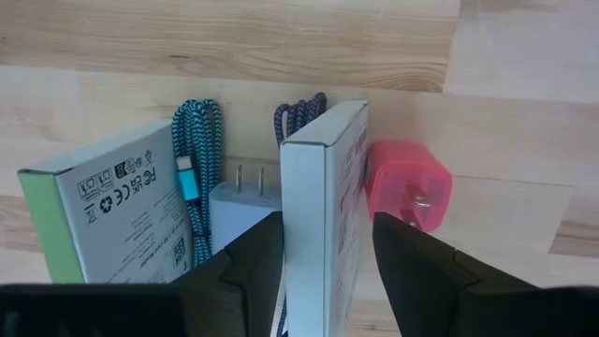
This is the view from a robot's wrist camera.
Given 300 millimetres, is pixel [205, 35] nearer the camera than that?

yes

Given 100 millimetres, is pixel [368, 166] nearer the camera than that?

no

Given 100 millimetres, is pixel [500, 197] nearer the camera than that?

no

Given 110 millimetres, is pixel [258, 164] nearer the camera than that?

no

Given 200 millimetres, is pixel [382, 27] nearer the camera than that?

yes

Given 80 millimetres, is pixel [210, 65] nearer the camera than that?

no

